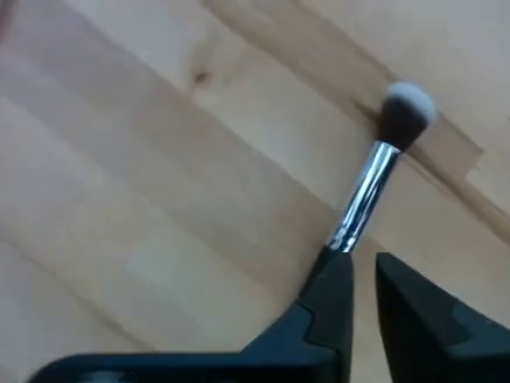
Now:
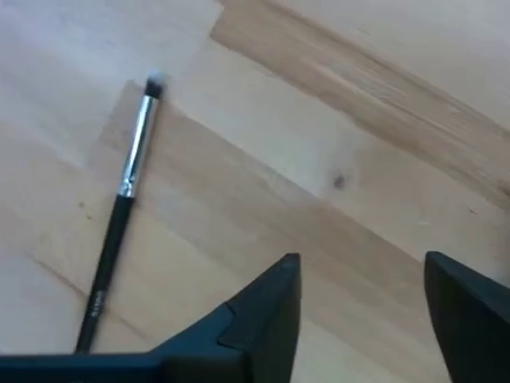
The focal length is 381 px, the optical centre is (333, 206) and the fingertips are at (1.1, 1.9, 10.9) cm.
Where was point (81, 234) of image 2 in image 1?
out of view
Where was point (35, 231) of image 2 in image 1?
out of view
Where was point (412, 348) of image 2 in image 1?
[263, 248]
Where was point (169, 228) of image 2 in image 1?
[24, 110]
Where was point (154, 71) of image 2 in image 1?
out of view
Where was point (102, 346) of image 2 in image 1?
out of view
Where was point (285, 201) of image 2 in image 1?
[148, 94]
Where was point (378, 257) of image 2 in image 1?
[236, 156]
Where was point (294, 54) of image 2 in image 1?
out of view
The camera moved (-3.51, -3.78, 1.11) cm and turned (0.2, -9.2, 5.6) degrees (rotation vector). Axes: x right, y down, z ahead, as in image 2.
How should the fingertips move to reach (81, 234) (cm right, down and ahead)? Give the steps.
Same point in image 1: out of view, so can't triangulate
Estimated depth ≈ 16.3 cm
Right of the camera = (x − centre x) × depth ÷ focal length = (81 − 333) × 16.3 ÷ 381 = -10.8 cm
Down from the camera = (y − centre y) × depth ÷ focal length = (234 − 206) × 16.3 ÷ 381 = 1.2 cm
Offset = (right, down, depth) − fingertips = (-10.8, 1.2, 16.3) − (1.1, 1.9, 10.9) = (-11.9, -0.7, 5.4) cm
Between the fingers? no
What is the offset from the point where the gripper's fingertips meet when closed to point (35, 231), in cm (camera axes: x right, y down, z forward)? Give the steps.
Same point in image 1: out of view, so can't triangulate
Estimated depth ≈ 16.6 cm
Right of the camera ≈ -13.2 cm
Down from the camera ≈ 1.1 cm
Offset = (right, down, depth) − fingertips = (-13.2, 1.1, 16.6) − (1.1, 1.9, 10.9) = (-14.3, -0.8, 5.7) cm
Between the fingers? no
